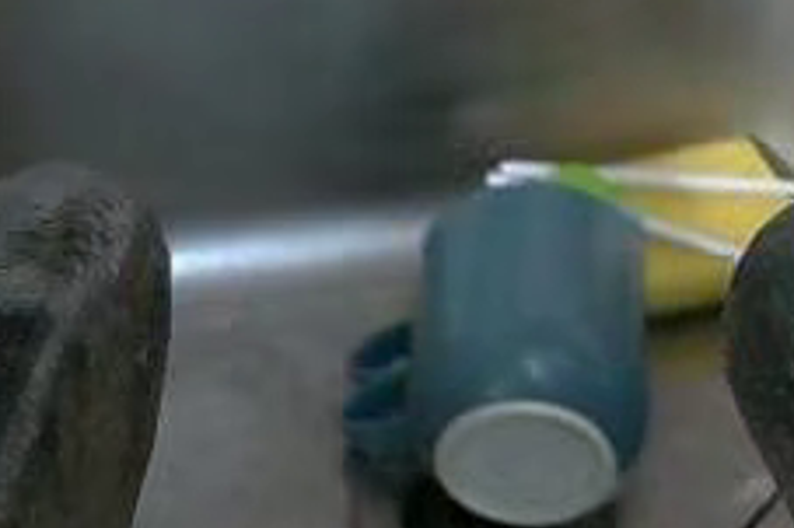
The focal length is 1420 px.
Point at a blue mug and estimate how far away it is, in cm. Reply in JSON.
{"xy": [508, 389], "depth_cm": 42.9}
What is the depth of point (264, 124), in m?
0.541
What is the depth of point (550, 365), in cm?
43.3
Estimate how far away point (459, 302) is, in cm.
45.2
